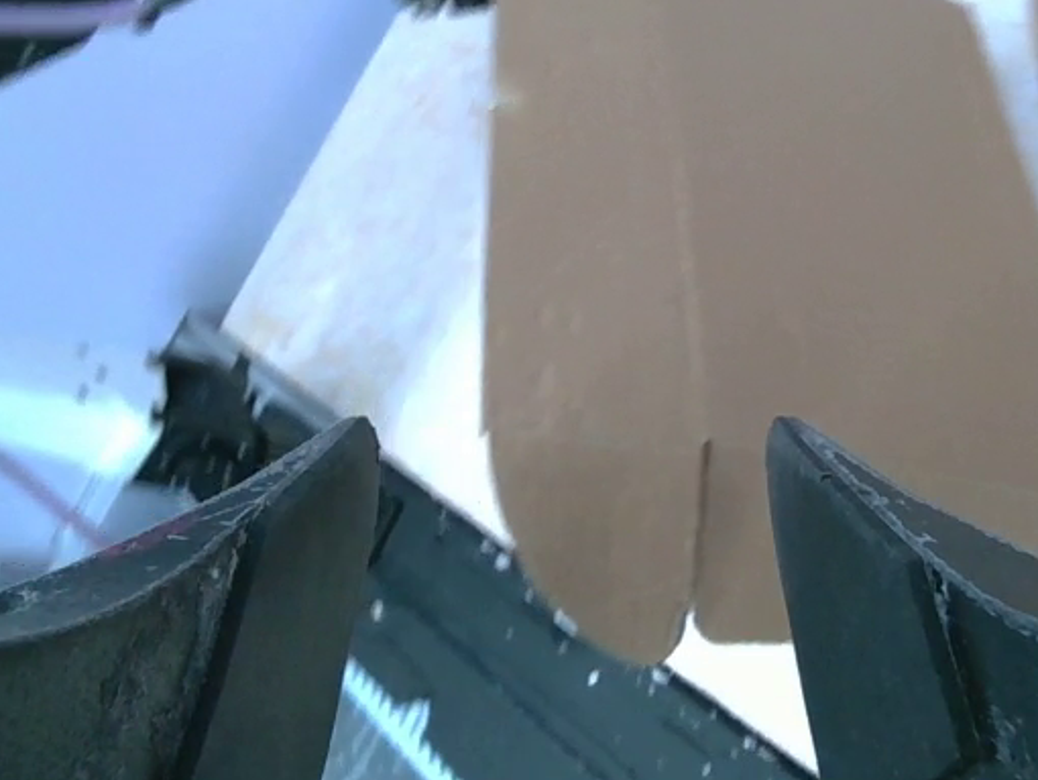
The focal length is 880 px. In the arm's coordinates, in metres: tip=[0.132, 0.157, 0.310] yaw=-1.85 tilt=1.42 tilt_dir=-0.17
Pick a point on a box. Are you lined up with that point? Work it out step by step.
Box: at (770, 255)
Spot straight below the gripper: (980, 654)
Offset right in the picture ≈ 0.001 m
Offset up in the picture ≈ 0.091 m
Picture right, in the arm's axes = (cos(yaw), sin(yaw)) = (cos(-1.85), sin(-1.85)) = (-0.276, -0.961)
Picture up, in the arm's axes = (-sin(yaw), cos(yaw)) = (0.961, -0.276)
Move = offset right × picture right + offset up × picture up = 0.001 × (-0.276, -0.961) + 0.091 × (0.961, -0.276) = (0.087, -0.026) m
New position = tip + move = (0.132, 0.157) + (0.087, -0.026) = (0.219, 0.131) m
Length of the move = √(0.087² + (-0.026)²) = 0.091 m
Lined up (within 0.02 m)? 0.091 ≥ 0.02, so no
